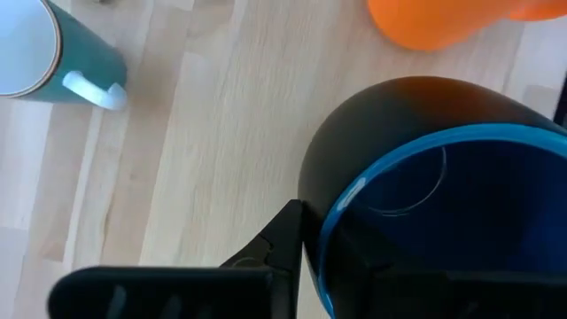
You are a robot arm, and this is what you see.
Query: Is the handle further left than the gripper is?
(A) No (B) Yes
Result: (B) Yes
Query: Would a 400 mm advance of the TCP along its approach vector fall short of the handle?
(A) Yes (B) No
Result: (B) No
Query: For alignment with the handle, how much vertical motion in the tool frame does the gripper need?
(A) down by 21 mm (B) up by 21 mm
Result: (B) up by 21 mm
